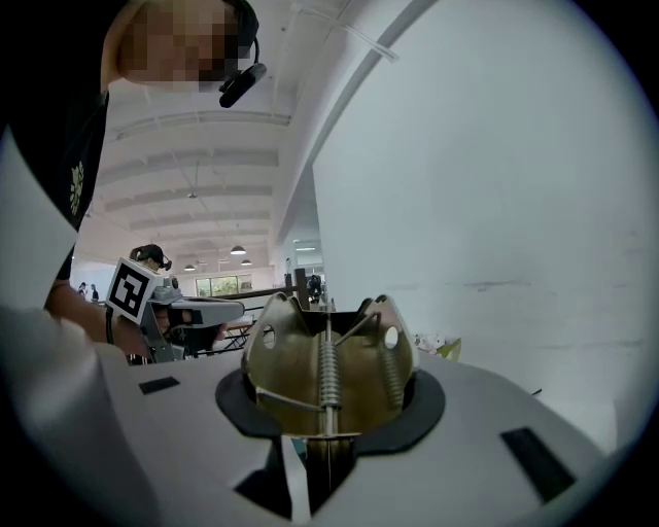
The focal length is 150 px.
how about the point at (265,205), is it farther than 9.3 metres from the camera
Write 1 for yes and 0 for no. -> 0
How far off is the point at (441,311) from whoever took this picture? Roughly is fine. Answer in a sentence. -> The point at (441,311) sits 0.4 metres from the camera.
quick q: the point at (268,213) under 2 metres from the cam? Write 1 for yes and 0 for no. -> 0
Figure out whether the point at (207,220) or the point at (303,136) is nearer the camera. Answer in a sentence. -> Between the point at (303,136) and the point at (207,220), the one more in the foreground is the point at (303,136).
